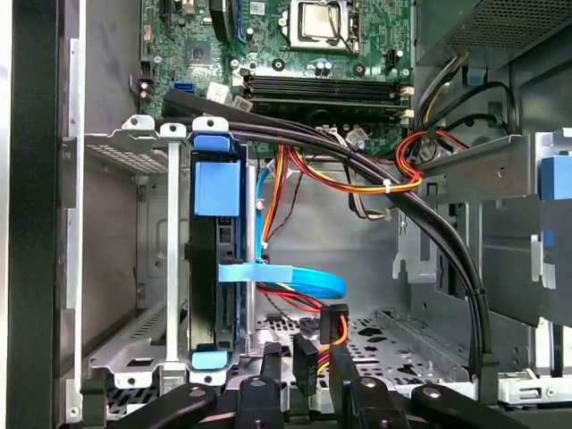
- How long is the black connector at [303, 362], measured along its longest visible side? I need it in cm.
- Roughly 2.7 centimeters.
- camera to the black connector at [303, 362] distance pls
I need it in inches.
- Depth: 6.2 inches.
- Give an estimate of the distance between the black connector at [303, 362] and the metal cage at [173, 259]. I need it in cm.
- Looks like 7.8 centimeters.
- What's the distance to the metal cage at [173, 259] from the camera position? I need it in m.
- The camera is 0.173 meters from the metal cage at [173, 259].
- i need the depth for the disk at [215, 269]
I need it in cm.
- That's 17.6 centimeters.
